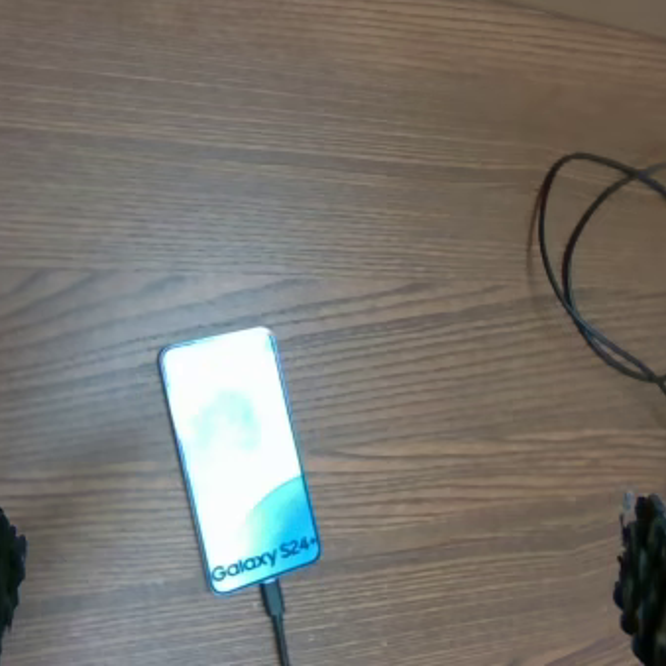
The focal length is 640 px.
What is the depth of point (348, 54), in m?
0.50
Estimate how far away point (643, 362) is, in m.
0.56
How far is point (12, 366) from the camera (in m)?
0.38
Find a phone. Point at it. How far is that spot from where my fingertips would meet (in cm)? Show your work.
Where the fingertips would meet: at (319, 539), depth ≈ 9.5 cm
Phone: at (221, 370), depth ≈ 41.2 cm
Forward = object depth − fingertip depth = 41.2 − 9.5 = 31.7 cm
Right of the fingertips ≈ -6.7 cm
Down from the fingertips ≈ 0.3 cm
Straight-line distance = √(forward² + right² + down²) = √(31.7² + (-6.7)² + 0.3²) = 32.4 cm
